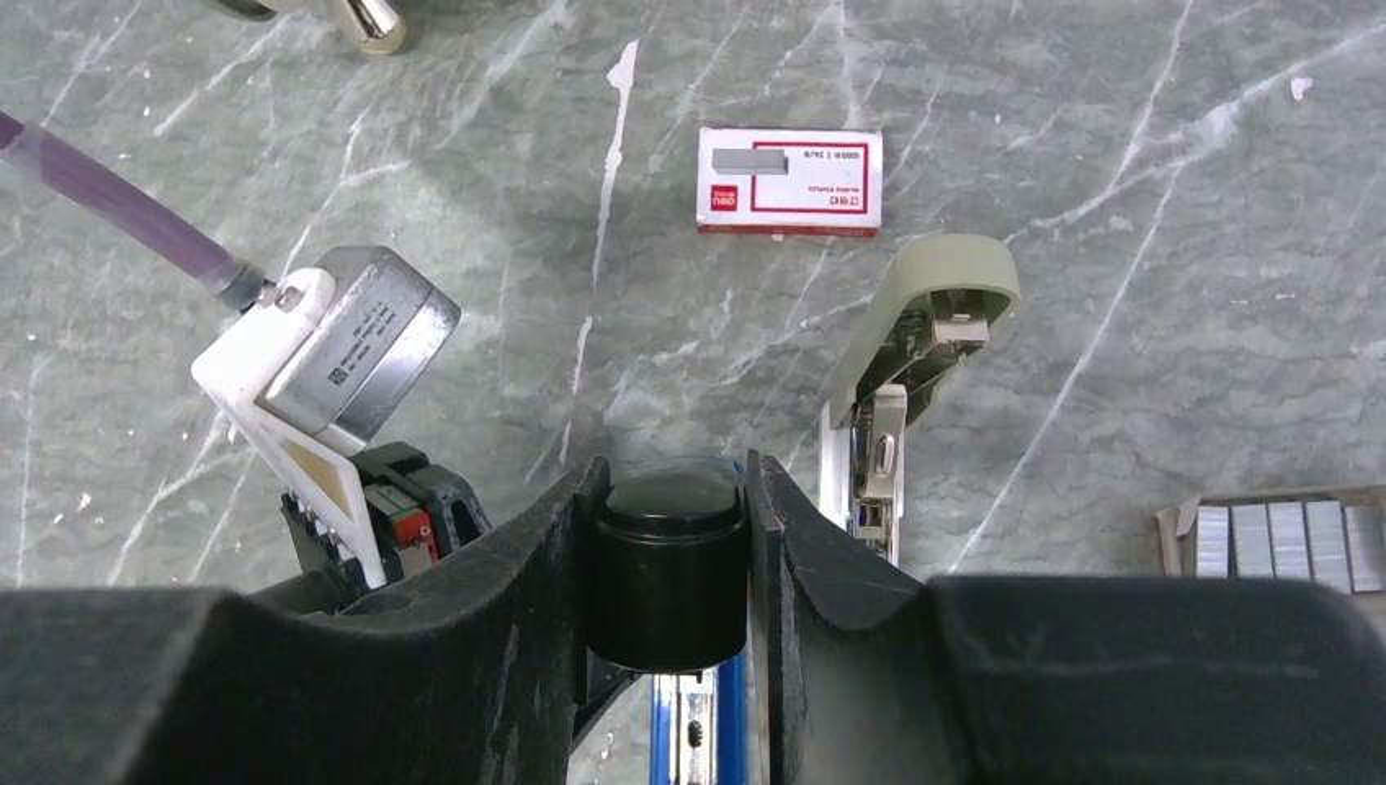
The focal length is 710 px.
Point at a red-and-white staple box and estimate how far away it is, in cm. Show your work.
Location: (790, 182)
Endpoints: (697, 179), (882, 183)
Size in pixels = √((882 - 697)² + (183 - 179)²) = 185 px
Real size ≈ 6.8 cm
Depth = focal length × real size / size in pixels = 710 × 6.8 / 185 = 26.1 cm
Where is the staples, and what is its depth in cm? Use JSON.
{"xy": [1274, 542], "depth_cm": 25.9}
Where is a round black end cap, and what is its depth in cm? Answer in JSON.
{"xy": [669, 566], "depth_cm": 11.9}
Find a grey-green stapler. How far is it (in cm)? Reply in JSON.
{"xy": [924, 319], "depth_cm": 17.3}
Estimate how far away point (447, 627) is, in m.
0.063
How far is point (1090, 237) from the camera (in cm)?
27.3
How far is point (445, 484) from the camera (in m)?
0.180
